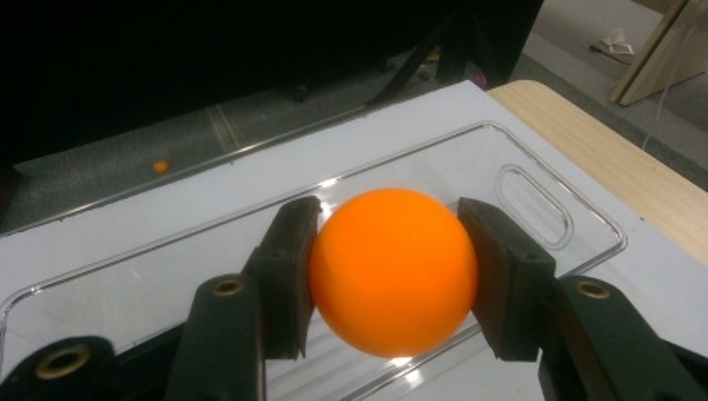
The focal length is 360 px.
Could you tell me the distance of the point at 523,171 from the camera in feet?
0.699

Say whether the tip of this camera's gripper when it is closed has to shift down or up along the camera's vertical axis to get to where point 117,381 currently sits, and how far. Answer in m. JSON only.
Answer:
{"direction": "down", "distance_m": 0.021}

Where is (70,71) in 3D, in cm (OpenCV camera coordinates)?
(-72.5, -33.2, 92.5)

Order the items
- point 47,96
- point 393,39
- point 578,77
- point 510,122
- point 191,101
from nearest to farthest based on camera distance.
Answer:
point 510,122 < point 47,96 < point 191,101 < point 393,39 < point 578,77

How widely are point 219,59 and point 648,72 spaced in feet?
4.956

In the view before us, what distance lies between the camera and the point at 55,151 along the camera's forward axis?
107.5 centimetres

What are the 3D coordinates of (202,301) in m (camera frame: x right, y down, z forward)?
(-0.025, 0.017, 0.061)

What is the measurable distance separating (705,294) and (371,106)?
1.255 metres

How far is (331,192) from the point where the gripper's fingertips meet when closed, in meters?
0.168

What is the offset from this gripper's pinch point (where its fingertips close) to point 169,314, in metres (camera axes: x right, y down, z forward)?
(-0.118, 0.062, 0.102)

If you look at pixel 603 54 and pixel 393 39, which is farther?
pixel 603 54

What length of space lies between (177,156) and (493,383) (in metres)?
1.241

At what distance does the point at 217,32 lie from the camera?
102.4 centimetres

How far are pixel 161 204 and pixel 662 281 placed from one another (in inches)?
13.86

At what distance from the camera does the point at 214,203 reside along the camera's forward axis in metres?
0.275

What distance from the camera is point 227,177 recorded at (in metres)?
0.291

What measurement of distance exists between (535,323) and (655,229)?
0.876ft

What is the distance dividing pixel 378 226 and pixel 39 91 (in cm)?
121.5

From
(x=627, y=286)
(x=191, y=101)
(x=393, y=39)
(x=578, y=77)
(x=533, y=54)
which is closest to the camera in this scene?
(x=627, y=286)

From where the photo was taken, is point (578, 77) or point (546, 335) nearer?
point (546, 335)

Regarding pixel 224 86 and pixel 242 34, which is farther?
pixel 224 86

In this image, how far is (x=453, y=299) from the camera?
74 mm

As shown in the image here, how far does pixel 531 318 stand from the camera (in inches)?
2.70

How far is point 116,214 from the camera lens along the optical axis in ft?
0.873

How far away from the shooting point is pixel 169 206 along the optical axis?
27.2 cm

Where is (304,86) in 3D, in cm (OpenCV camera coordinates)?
(-18.7, -44.1, 140.1)

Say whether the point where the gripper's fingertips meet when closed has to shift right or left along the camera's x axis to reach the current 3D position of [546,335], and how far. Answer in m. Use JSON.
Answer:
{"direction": "right", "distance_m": 0.026}
